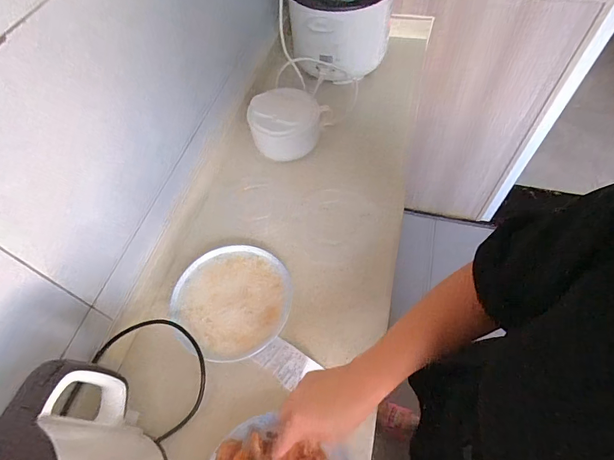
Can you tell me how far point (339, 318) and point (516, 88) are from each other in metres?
1.047

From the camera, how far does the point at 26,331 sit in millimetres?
413

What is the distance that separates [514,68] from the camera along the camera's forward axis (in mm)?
1126

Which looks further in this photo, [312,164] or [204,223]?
[312,164]

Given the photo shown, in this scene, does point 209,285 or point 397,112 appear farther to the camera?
point 397,112

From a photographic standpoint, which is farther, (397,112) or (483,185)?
(483,185)

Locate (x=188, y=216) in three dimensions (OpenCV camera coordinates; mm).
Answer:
(-221, -26, 682)

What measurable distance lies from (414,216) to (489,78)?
64.2 cm

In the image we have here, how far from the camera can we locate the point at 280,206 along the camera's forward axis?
731 millimetres

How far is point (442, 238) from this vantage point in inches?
65.99

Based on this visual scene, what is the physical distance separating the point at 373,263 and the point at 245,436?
1.100 feet

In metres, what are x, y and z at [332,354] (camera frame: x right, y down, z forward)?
(0.039, 0.193, 0.563)

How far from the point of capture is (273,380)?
1.812ft

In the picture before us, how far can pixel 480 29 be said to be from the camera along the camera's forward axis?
1.023m

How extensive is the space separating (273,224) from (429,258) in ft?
3.942

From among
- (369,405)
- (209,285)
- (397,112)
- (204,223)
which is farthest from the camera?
(397,112)

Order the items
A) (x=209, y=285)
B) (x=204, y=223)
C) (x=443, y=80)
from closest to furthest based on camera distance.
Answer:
(x=209, y=285) < (x=204, y=223) < (x=443, y=80)

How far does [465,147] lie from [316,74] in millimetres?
829

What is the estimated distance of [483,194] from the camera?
1.561 m

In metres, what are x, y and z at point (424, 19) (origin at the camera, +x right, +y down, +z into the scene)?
(0.312, -0.561, 0.972)

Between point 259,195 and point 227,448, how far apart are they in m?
0.446

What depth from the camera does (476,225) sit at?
5.338 feet

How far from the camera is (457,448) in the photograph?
1.409 ft
